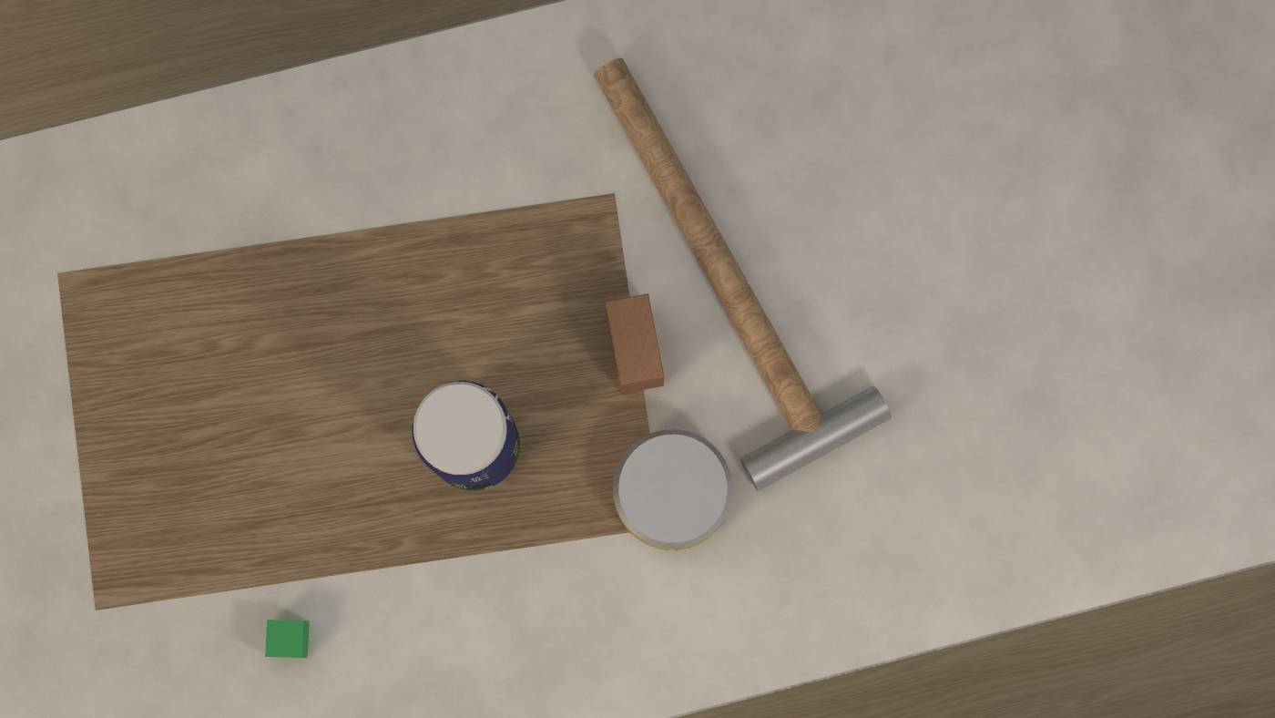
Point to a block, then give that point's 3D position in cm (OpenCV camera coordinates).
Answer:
[287,639], at (-24.7, 19.8, 154.3)

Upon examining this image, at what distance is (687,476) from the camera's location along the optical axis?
1.548 meters

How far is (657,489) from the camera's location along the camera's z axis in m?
1.547

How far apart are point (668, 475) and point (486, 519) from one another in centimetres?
13.9

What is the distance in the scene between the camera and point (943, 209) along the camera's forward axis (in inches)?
63.34

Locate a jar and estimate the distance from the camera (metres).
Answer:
(466, 435), 1.454 metres

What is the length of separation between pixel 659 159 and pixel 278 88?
0.290 metres

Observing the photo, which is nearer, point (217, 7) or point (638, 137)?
point (638, 137)

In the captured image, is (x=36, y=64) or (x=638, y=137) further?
(x=36, y=64)

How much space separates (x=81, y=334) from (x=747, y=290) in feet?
1.599

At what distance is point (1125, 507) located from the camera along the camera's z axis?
1.580 m

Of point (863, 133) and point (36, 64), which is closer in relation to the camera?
point (863, 133)

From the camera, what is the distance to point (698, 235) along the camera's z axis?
1581 mm

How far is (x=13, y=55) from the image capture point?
252.6 centimetres

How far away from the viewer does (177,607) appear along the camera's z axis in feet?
5.158

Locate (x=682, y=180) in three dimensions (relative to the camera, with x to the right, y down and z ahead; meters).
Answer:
(0.033, -0.129, 1.587)

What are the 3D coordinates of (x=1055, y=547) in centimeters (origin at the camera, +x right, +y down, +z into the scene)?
(30.2, 13.6, 157.7)

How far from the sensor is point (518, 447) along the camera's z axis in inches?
61.64

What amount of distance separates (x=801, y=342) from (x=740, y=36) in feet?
0.766
